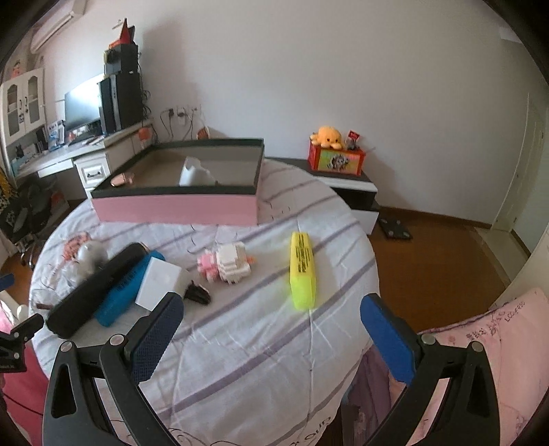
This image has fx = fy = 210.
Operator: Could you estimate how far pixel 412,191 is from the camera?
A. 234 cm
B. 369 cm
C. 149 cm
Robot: C
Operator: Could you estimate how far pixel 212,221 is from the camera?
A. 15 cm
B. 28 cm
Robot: B
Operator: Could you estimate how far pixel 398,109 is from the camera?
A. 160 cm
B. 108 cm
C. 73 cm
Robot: B
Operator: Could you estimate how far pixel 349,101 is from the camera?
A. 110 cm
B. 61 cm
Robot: A
